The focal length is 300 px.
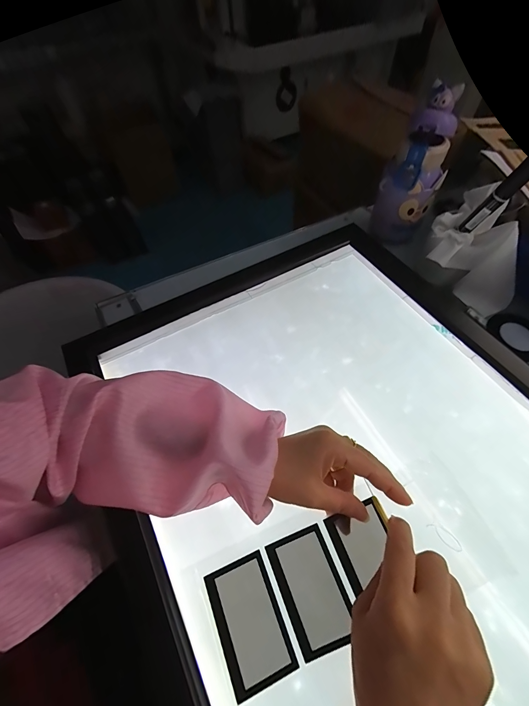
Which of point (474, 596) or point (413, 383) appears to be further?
point (413, 383)

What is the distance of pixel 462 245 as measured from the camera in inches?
16.25

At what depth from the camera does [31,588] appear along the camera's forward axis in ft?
0.744

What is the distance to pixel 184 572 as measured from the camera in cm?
26.2

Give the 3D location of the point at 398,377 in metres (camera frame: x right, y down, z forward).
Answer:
(0.166, 0.030, 0.370)

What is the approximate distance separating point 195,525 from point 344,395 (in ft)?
0.695

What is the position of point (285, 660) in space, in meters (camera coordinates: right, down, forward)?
(0.017, 0.244, 0.238)

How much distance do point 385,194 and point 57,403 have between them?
1.749 ft

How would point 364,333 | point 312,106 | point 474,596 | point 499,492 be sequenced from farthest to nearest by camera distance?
point 312,106 → point 364,333 → point 499,492 → point 474,596

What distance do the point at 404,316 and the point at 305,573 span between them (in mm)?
329

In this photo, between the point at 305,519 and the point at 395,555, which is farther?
the point at 305,519

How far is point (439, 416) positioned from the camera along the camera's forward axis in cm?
34.3

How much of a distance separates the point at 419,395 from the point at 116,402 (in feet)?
1.081

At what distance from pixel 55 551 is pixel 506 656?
1.254ft

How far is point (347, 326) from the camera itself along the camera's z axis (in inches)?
16.31

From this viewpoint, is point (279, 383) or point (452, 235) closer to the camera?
point (279, 383)

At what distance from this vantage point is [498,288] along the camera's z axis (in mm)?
437

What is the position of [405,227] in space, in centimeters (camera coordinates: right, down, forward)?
(24.1, -21.5, 51.3)

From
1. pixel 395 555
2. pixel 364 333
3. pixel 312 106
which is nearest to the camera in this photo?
pixel 395 555

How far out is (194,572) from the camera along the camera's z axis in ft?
0.856

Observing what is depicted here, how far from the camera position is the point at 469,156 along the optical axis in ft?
1.941

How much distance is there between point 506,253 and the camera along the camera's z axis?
1.304 feet

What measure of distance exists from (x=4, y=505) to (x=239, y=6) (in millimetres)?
2697
